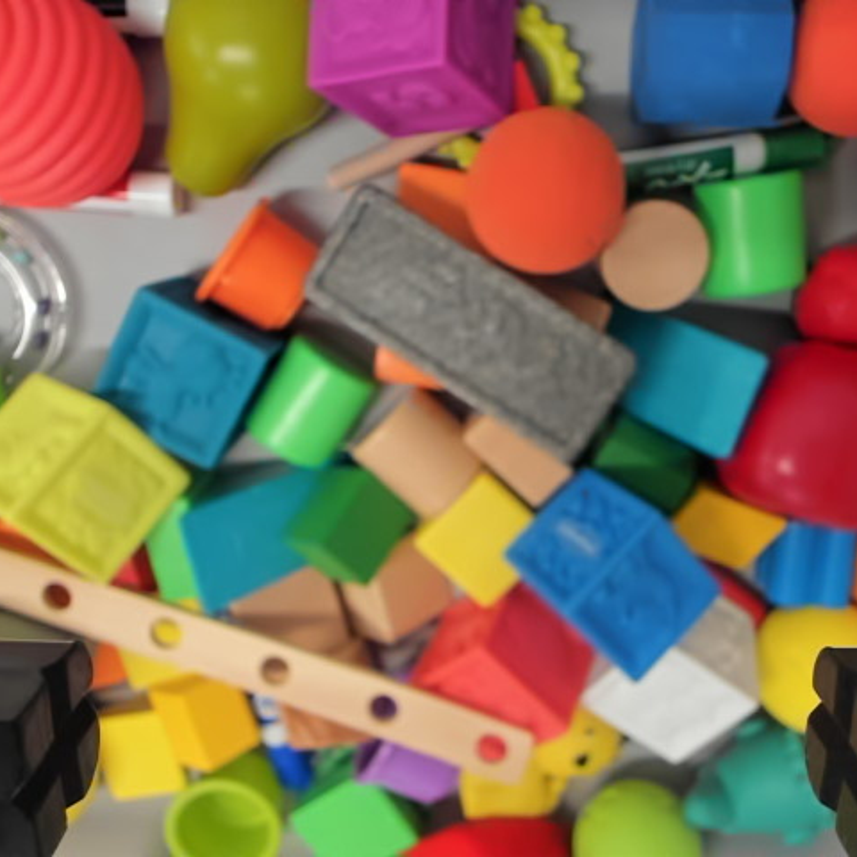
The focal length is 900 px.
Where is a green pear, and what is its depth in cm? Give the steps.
Pixel: (231, 81)
Endpoints: (171, 98), (317, 96)
Size in pixels = √((317 - 171)² + (98 - 96)²) = 146 px
Actual size ≈ 5.4 cm
Depth = focal length · actual size / size in pixels = 900 · 5.4 / 146 = 33.3 cm
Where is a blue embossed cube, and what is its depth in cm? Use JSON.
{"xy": [611, 568], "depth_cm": 34.3}
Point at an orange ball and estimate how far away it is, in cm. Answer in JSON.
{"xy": [543, 188], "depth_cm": 32.0}
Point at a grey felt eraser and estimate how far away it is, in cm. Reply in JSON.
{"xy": [468, 322], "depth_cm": 34.7}
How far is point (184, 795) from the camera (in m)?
0.434
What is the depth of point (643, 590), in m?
0.355
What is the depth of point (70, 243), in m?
0.397
